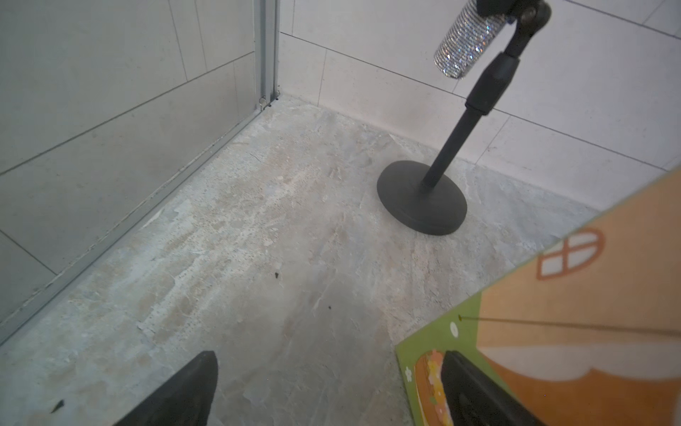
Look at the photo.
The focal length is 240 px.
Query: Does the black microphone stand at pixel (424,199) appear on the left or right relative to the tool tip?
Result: Right
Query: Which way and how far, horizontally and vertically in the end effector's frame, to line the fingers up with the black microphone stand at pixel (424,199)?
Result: 11 centimeters right; 2 centimeters down
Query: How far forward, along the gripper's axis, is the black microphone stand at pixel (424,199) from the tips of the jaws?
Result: 20 centimeters
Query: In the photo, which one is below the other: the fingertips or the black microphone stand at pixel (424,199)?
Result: The fingertips
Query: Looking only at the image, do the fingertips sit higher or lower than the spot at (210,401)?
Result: Higher
